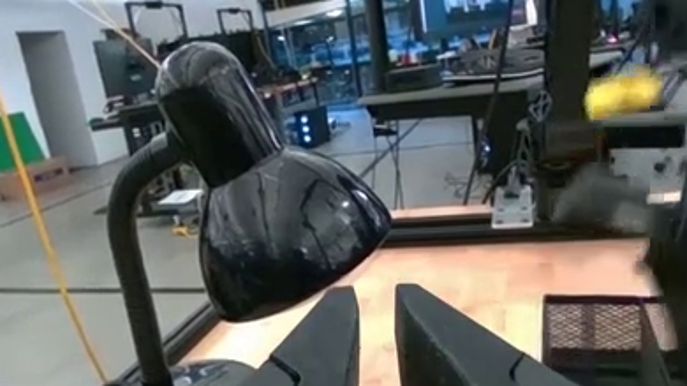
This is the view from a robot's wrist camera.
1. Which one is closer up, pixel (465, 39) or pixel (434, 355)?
Pixel (434, 355)
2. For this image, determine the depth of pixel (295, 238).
33 cm
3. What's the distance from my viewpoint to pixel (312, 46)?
520 cm
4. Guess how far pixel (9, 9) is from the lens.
532 cm
